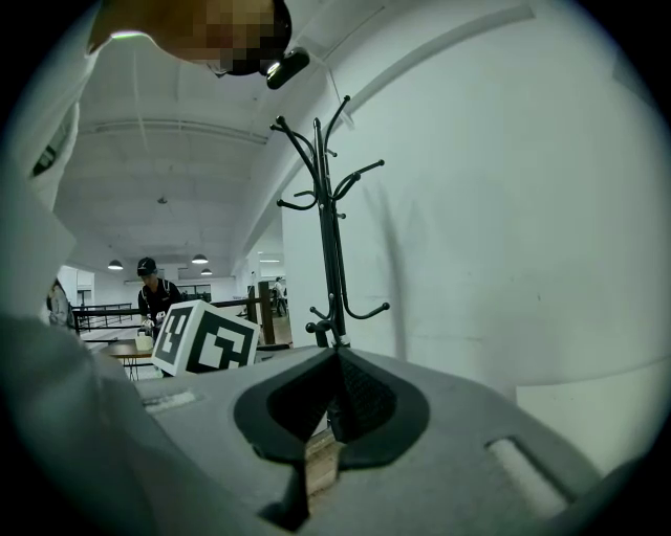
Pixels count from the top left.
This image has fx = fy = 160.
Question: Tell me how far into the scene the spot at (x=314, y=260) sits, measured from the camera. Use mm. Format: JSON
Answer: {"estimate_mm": 1070}

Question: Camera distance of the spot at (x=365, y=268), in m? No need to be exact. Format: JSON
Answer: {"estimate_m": 0.72}

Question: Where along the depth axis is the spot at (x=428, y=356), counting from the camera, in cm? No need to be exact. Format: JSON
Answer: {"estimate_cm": 48}

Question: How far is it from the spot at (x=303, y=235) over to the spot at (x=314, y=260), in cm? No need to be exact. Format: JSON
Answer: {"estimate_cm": 25}

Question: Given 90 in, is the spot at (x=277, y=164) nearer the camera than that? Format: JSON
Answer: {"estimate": true}

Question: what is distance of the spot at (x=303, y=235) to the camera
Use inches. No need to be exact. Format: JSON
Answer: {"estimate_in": 47}

